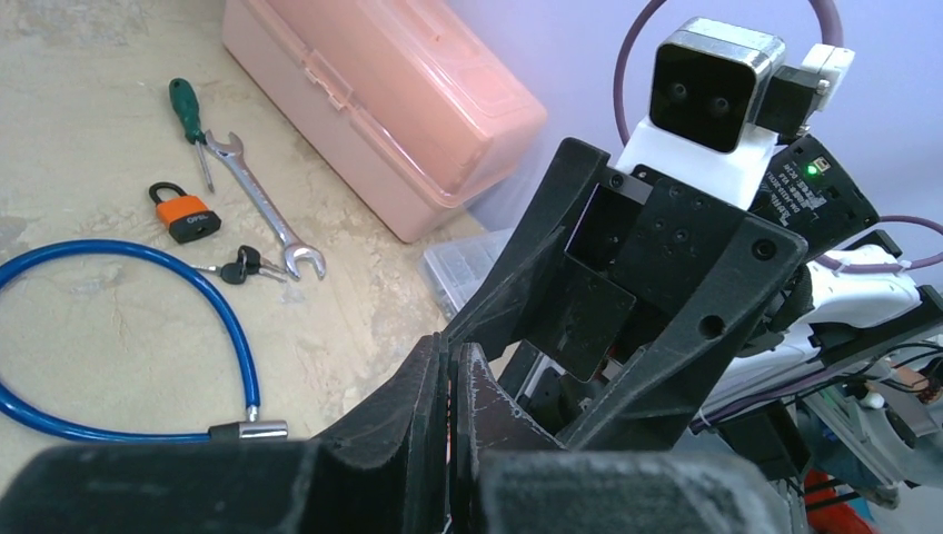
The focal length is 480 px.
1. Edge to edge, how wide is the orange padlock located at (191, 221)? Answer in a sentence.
The real width of the orange padlock located at (191, 221) is roughly 0.042 m.
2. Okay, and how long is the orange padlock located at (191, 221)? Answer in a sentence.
The estimated length of the orange padlock located at (191, 221) is 0.076 m.
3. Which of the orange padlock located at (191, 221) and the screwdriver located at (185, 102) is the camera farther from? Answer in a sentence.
Given the orange padlock located at (191, 221) and the screwdriver located at (185, 102), the farther one from the lens is the screwdriver.
